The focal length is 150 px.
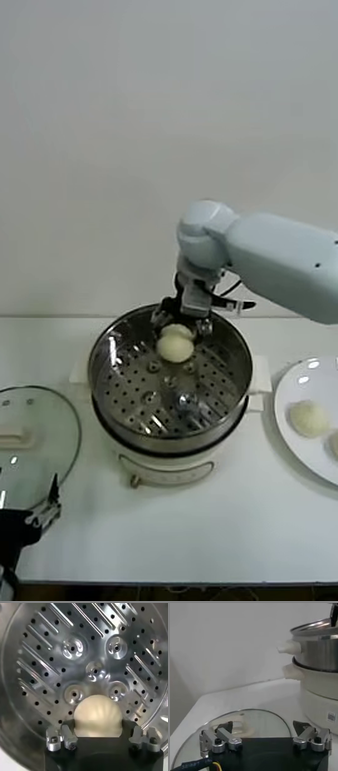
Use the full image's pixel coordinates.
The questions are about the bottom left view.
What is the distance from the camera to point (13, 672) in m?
0.217

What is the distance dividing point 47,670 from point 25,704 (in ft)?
0.198

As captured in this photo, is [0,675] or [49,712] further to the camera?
[49,712]

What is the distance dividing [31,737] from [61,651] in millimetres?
137

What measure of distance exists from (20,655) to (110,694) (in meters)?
0.152

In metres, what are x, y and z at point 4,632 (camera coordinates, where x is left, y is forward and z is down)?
(0.101, 0.195, -0.069)

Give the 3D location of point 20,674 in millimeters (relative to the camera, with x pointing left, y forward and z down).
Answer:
(93, 223, -18)

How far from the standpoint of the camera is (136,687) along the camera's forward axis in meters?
0.256

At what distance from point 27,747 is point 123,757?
0.135m

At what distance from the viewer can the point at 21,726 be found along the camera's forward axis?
0.717ft

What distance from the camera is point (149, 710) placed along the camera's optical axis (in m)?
0.267

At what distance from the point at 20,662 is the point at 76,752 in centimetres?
15.1

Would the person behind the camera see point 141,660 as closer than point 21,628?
No

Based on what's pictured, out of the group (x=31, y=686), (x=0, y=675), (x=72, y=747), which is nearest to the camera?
(x=72, y=747)

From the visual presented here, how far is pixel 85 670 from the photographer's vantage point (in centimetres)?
23.8

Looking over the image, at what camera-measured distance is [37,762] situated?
19.3cm

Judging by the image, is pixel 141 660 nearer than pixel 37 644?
No

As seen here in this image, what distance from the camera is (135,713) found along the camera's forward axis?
0.264 metres

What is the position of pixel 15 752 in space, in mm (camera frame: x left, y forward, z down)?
(84, 187, 80)

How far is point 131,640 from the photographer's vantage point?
0.783ft

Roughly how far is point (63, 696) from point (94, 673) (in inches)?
2.42

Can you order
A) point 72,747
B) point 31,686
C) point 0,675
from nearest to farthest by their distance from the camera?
point 72,747
point 0,675
point 31,686

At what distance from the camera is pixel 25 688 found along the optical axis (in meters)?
0.228
